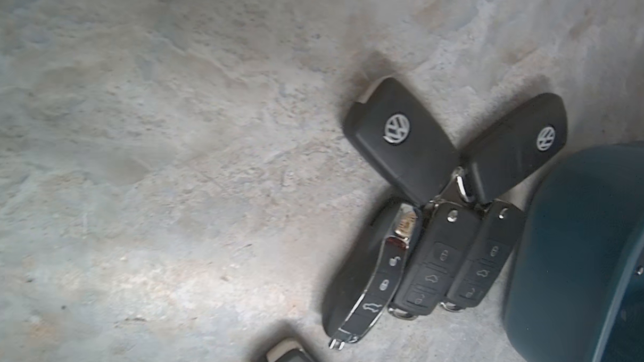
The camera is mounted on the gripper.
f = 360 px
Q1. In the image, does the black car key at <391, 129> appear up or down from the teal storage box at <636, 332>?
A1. Up.

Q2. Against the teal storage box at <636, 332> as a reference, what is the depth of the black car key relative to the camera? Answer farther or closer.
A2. Closer.

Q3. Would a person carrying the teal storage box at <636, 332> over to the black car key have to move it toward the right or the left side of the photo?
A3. Left.

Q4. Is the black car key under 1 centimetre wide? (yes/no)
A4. No.

